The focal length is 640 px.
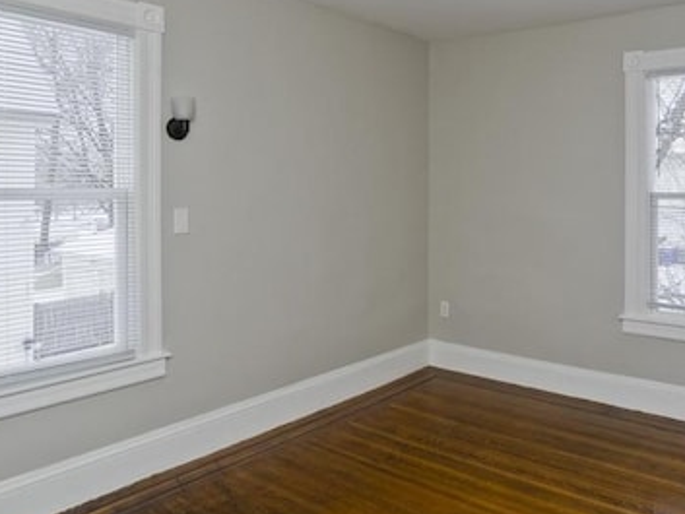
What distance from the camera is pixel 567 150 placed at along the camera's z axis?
4274mm

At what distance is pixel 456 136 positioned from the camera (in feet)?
16.0

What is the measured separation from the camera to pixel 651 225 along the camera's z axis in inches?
156

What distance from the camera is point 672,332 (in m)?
3.89

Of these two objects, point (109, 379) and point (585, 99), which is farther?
point (585, 99)

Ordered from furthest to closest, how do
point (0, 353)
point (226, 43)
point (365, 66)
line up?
1. point (365, 66)
2. point (226, 43)
3. point (0, 353)

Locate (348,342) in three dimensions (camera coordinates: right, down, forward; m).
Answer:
(0.06, 0.58, 4.49)

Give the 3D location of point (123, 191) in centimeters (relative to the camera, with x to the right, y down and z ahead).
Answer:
(-105, -33, 319)

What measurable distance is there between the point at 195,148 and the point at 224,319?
96cm

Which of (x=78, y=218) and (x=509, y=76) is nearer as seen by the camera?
(x=78, y=218)

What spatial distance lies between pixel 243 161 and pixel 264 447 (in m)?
1.60

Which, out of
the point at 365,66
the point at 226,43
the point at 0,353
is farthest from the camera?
the point at 365,66

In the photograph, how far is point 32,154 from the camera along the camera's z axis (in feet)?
9.40

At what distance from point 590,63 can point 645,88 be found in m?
0.42

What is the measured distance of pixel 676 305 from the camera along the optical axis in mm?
3906

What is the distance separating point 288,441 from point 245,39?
90.7 inches

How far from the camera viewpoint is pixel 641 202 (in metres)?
3.95

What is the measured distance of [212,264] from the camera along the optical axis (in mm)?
3604

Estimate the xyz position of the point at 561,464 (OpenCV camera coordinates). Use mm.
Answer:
(1159, 1084, 3350)

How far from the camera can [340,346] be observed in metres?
4.43

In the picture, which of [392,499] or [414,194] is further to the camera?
[414,194]

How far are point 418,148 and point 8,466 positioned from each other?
3310 mm

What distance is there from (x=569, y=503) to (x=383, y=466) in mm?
955
